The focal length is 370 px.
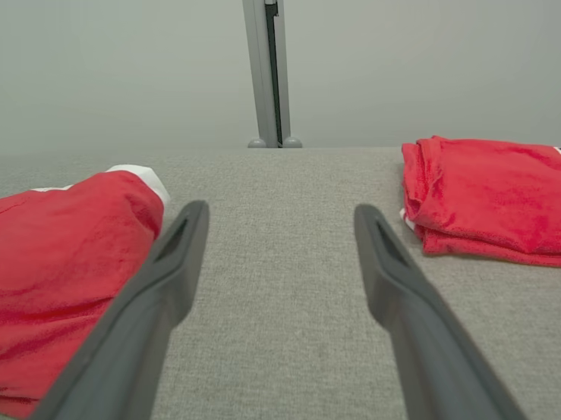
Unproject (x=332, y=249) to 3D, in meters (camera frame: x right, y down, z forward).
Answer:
(0.039, 0.028, 0.278)

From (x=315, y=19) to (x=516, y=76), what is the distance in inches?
14.27

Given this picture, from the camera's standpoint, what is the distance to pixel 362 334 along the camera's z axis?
218mm

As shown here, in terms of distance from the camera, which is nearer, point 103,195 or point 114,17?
point 103,195

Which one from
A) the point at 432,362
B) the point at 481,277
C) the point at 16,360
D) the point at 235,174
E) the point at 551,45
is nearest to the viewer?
the point at 432,362

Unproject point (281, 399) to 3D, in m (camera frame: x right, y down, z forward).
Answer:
(0.000, 0.096, 0.193)

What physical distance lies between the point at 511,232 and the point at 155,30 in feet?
2.117

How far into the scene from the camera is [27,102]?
770 mm

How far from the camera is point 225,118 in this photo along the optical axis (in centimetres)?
73.4

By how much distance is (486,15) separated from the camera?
57.6 cm

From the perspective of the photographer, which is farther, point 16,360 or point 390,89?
point 390,89

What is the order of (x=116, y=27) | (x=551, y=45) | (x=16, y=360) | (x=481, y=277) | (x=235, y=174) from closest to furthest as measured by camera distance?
(x=16, y=360) < (x=481, y=277) < (x=235, y=174) < (x=551, y=45) < (x=116, y=27)

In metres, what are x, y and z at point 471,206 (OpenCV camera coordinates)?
(0.140, -0.003, 0.270)

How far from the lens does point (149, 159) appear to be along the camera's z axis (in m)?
0.441

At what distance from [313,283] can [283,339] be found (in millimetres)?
46

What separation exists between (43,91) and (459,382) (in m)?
0.899

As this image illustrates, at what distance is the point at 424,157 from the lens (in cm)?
33.6

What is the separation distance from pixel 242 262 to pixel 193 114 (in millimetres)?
539

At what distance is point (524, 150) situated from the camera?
12.94 inches

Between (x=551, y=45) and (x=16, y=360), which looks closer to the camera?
(x=16, y=360)

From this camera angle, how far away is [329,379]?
7.84 inches

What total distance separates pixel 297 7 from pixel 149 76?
1.005ft

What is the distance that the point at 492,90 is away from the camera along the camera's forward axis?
0.643 metres
